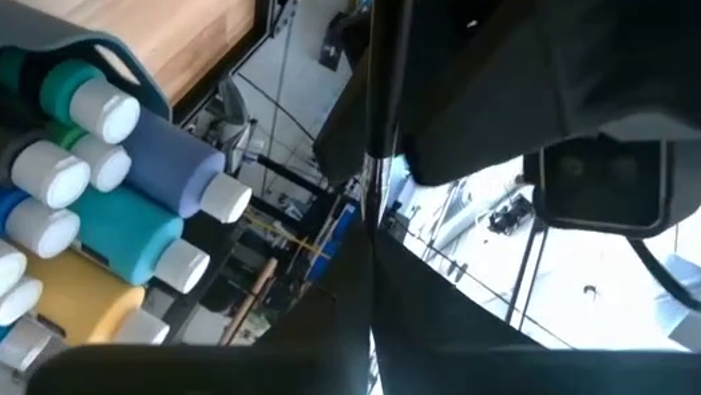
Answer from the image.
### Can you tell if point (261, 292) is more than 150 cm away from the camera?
yep

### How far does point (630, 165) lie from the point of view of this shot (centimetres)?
roughly 15.0 cm

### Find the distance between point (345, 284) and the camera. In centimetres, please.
roughly 7.6 cm

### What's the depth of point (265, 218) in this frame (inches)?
roughly 112.7 in

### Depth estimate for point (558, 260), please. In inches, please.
roughly 146.5 in

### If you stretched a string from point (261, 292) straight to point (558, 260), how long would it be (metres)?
roughly 2.552 m

